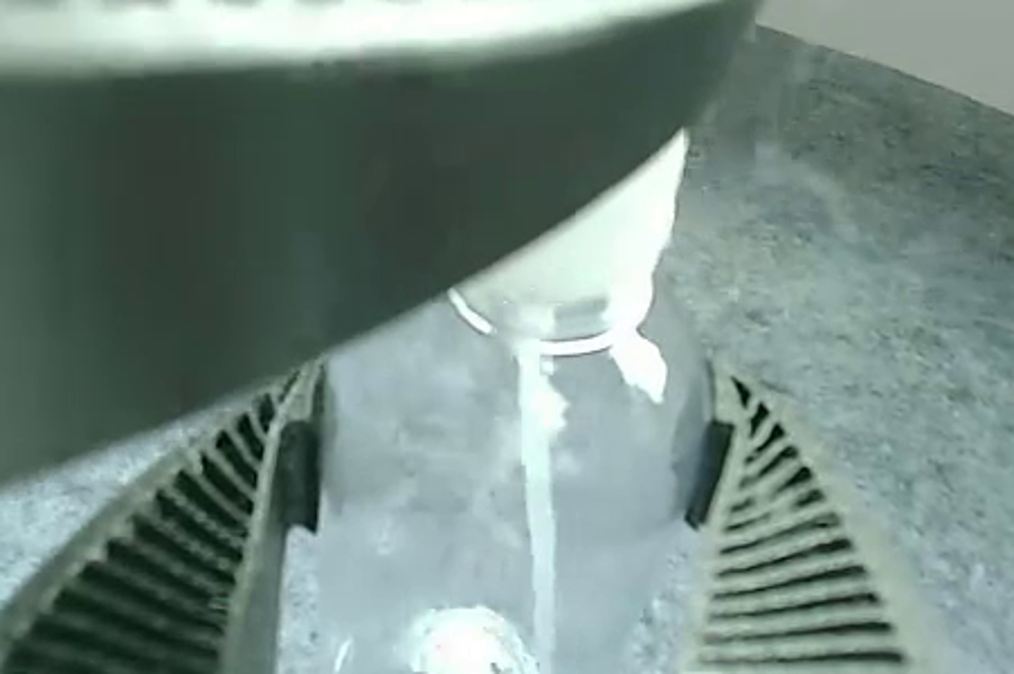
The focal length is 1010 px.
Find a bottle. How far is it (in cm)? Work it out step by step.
Position in the image: (513, 436)
Endpoints: (324, 435), (702, 435)
Span in pixels = 702 - 324 = 378 px
Real span ≈ 4.0 cm
Depth = focal length * real span / span in pixels = 1010 * 4.0 / 378 = 10.7 cm
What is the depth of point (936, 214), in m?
0.36
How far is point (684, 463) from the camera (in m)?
0.11
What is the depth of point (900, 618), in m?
0.08
